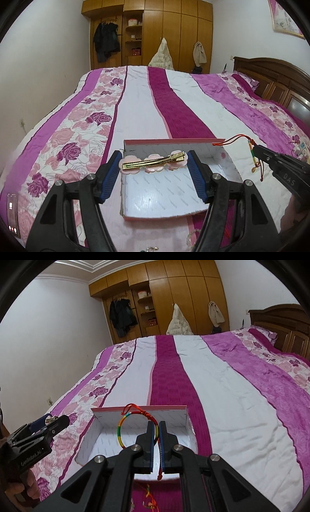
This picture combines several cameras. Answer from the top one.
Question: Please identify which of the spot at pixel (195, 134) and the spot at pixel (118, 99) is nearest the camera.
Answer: The spot at pixel (195, 134).

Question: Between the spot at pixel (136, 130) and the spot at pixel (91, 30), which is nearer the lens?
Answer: The spot at pixel (136, 130).

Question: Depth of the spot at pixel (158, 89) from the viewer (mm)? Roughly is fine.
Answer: ~907 millimeters.

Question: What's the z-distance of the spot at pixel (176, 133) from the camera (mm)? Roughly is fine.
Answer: ~434 millimeters.

